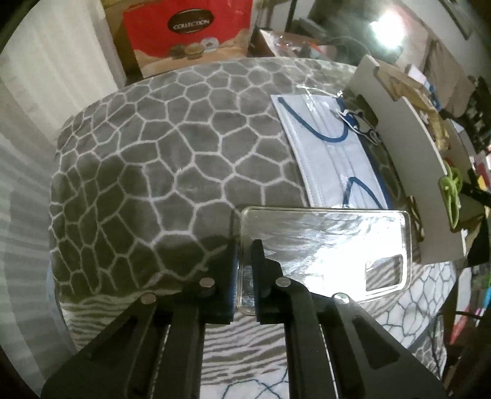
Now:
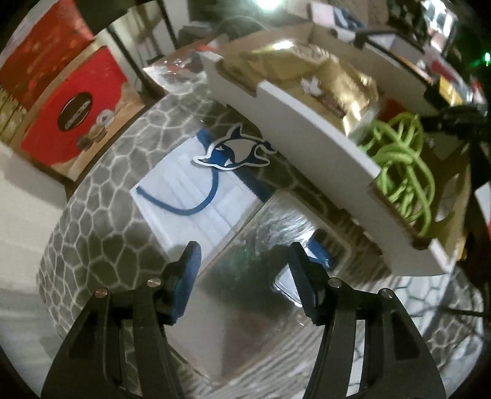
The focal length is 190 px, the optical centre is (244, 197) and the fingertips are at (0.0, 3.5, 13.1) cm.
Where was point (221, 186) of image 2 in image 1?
[348, 137]
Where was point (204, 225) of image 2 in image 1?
[333, 153]
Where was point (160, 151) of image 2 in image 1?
[305, 88]
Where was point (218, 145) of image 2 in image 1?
[349, 113]
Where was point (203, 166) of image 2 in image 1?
[340, 118]
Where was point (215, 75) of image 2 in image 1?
[369, 74]
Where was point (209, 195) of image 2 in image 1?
[340, 137]
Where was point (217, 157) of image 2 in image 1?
[349, 119]
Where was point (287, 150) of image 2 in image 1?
[392, 143]
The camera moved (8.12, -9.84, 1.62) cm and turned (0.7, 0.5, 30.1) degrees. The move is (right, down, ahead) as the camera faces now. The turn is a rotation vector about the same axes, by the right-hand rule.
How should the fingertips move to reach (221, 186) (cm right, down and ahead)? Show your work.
Same point in image 1: (348, 137)
Lens distortion: too large to triangulate
Depth ≈ 15.6 cm
Right of the camera = (x - centre x) × depth / focal length = (221 - 244) × 15.6 / 190 = -1.9 cm
Down from the camera = (y - centre y) × depth / focal length = (186 - 197) × 15.6 / 190 = -0.9 cm
From the fingertips = (right, down, depth) - fingertips = (-1.9, -0.9, 15.6) - (0.0, 3.5, 13.1) = (-1.9, -4.4, 2.5) cm
Would the fingertips close on that exact spot? no
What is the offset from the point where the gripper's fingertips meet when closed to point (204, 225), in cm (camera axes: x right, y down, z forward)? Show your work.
Same point in image 1: (333, 153)
Lens distortion: too large to triangulate
Depth ≈ 14.6 cm
Right of the camera = (x - centre x) × depth / focal length = (204 - 244) × 14.6 / 190 = -3.1 cm
Down from the camera = (y - centre y) × depth / focal length = (225 - 197) × 14.6 / 190 = 2.2 cm
From the fingertips = (right, down, depth) - fingertips = (-3.1, 2.2, 14.6) - (0.0, 3.5, 13.1) = (-3.1, -1.3, 1.5) cm
Would the fingertips close on that exact spot? no
